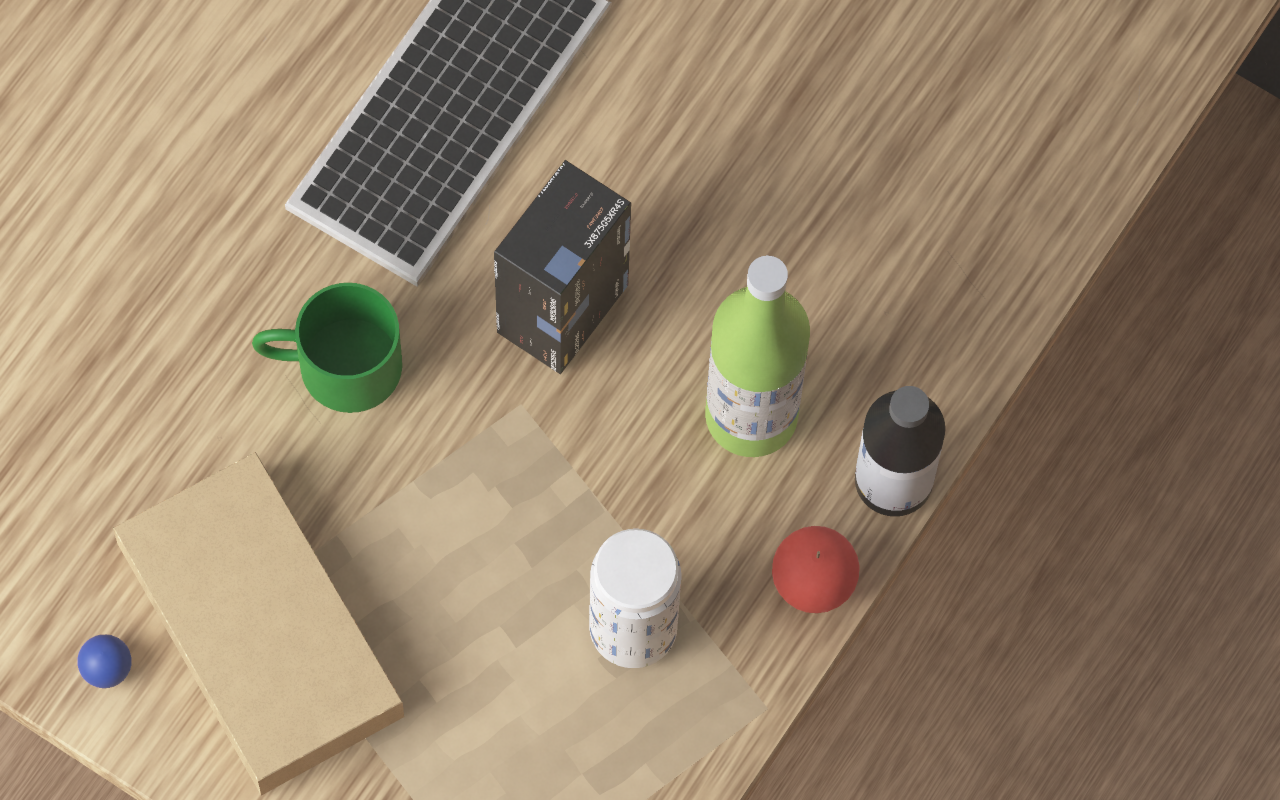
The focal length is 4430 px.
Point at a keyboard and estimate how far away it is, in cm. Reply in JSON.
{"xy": [440, 125], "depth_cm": 368.7}
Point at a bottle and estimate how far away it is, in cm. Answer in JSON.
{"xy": [757, 363], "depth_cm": 342.2}
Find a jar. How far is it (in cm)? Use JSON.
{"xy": [634, 598], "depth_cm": 340.0}
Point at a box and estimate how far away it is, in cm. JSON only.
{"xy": [562, 266], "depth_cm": 347.3}
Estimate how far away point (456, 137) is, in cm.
368.3
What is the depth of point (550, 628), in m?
3.552
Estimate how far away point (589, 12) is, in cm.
372.7
